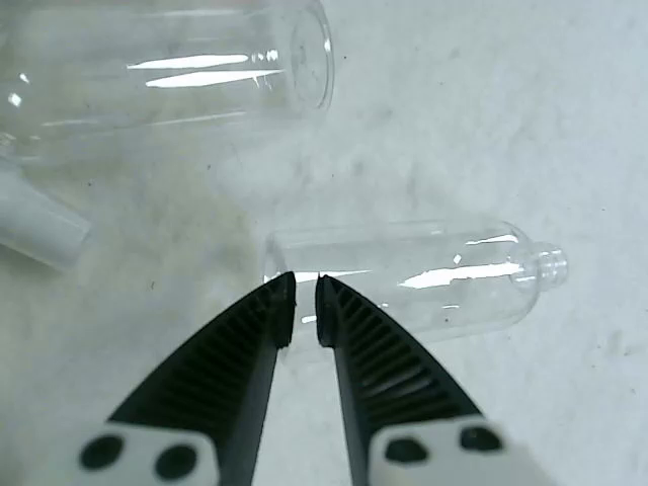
The surface at x=72, y=350 is at a depth of 169 millimetres.
distance from the surface at x=462, y=112 to the topless bottle at x=425, y=276 is roughly 84 millimetres
The topless bottle at x=425, y=276 lies at roughly 206 millimetres from the camera.
Relative to the camera, the surface at x=554, y=113 is deeper than the surface at x=397, y=280 by 42 millimetres.
Going straight from the surface at x=72, y=350 to the surface at x=397, y=280 covers 131 millimetres.
In the real scene, the surface at x=554, y=113 and the surface at x=304, y=152 are separated by 141 millimetres, point to point.
The surface at x=462, y=112 has a depth from the camera of 225 millimetres.
